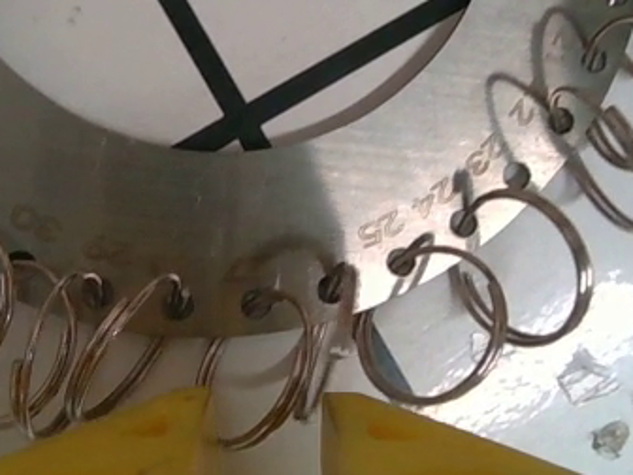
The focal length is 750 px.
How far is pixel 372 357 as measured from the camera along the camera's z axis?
0.116 meters

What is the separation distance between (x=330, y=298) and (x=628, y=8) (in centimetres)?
6.6

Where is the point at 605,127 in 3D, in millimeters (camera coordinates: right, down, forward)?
(46, -18, 121)

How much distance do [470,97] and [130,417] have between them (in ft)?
0.227

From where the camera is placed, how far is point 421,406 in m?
0.119

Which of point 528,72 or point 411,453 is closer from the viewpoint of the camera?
point 411,453

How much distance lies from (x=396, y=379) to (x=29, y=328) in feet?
0.180

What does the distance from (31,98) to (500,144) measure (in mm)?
71

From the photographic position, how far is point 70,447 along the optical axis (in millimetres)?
76

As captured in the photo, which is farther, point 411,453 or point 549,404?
point 549,404

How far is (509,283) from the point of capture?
0.120 meters

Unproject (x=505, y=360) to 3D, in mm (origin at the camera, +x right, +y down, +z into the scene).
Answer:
(29, 19, 122)

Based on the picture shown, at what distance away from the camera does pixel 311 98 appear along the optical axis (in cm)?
11.3

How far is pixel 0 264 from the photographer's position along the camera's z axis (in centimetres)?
10.2

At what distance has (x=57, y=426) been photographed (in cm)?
10.6

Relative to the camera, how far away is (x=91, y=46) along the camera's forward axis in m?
0.105

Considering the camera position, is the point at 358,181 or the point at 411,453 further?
the point at 358,181

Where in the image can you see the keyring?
[285,296]
